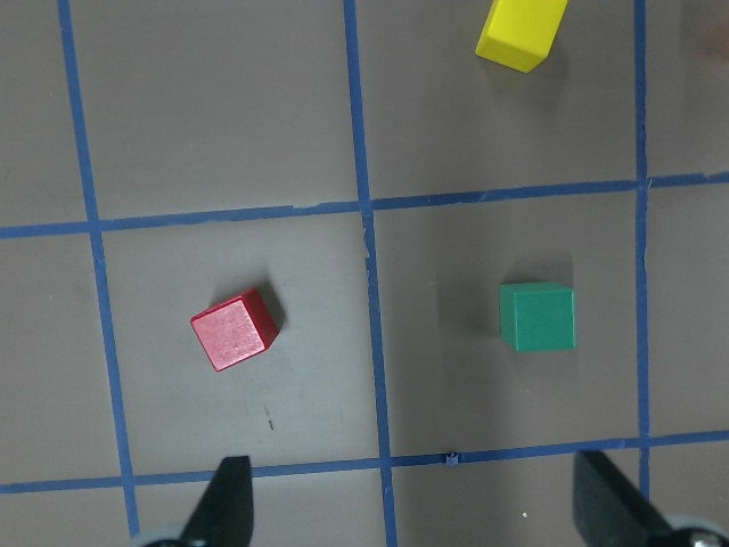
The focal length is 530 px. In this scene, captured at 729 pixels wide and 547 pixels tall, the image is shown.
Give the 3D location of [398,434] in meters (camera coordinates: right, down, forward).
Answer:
(0.026, 0.146, 0.475)

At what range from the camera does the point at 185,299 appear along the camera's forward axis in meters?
0.46

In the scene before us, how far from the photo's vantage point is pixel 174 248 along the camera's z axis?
45.1 cm

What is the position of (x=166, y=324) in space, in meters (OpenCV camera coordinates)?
(-0.177, 0.045, 0.461)

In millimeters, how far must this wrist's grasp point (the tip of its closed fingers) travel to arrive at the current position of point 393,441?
330

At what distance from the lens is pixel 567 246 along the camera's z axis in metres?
0.45

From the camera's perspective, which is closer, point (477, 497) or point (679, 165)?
point (679, 165)

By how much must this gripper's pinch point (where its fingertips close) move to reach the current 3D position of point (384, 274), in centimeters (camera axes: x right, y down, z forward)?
(0.1, -5.7, 29.4)

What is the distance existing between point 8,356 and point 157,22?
31.6cm

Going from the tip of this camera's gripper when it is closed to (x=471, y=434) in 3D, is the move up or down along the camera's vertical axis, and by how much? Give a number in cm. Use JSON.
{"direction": "down", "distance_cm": 8.8}

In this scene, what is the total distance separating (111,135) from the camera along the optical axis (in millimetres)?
437

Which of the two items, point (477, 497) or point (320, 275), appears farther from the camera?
point (477, 497)

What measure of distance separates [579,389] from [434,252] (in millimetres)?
180

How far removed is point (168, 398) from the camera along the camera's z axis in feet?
1.54

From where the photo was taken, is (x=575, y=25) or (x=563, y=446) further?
(x=563, y=446)

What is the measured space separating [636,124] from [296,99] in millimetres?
283

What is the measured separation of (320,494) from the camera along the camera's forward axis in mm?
483

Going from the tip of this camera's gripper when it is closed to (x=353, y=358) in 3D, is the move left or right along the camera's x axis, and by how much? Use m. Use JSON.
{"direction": "left", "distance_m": 0.026}

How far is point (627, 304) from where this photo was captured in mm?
460

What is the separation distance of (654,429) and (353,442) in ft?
0.89

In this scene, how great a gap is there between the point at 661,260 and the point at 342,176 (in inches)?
11.17

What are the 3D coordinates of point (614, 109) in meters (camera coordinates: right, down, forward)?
(0.203, -0.135, 0.436)

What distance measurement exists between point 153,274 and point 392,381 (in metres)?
0.23

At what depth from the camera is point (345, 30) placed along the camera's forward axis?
16.79 inches

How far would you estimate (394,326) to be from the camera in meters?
0.46
